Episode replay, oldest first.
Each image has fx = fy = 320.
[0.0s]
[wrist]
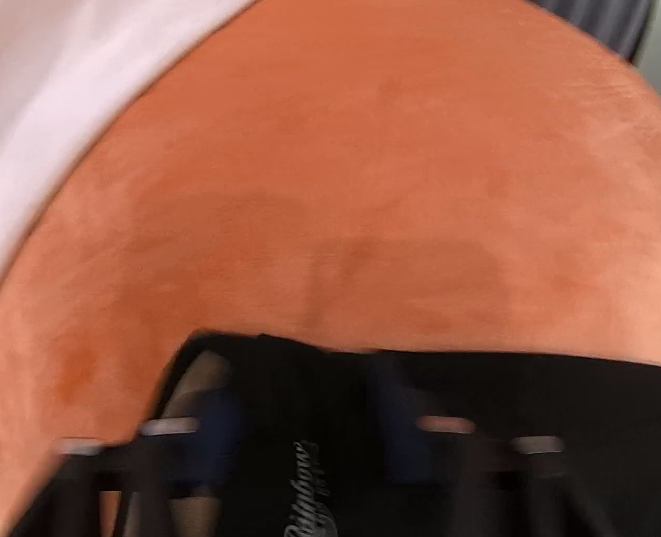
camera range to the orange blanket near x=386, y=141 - 156 mm
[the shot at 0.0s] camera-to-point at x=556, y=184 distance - 153 mm
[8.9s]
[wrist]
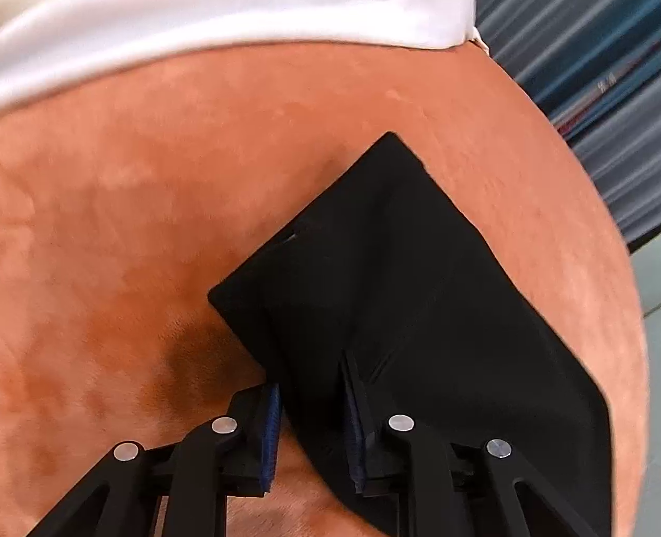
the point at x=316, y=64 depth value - 219 mm
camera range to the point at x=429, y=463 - 64 mm
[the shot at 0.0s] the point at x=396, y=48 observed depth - 203 mm
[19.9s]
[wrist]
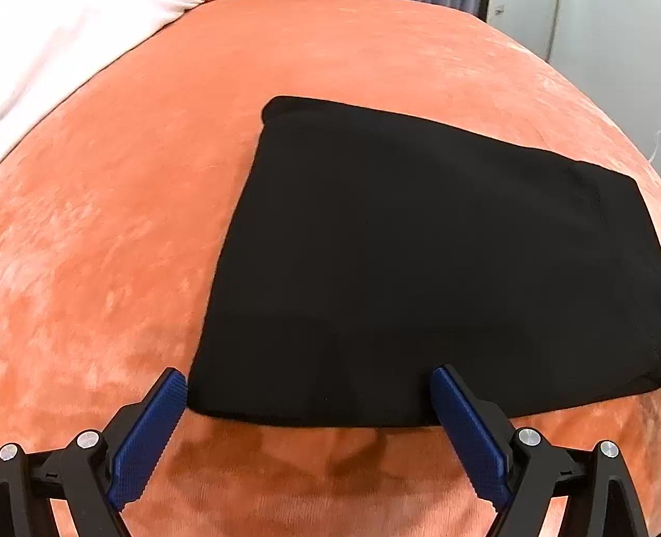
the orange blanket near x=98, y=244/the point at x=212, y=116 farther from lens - the point at x=212, y=116
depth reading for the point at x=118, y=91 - 361 mm
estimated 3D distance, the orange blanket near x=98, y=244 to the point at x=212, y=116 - 177 mm
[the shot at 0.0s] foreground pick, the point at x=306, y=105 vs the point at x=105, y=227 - the point at x=105, y=227
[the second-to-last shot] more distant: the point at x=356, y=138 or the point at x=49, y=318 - the point at x=356, y=138
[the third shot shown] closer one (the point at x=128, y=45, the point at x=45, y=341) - the point at x=45, y=341
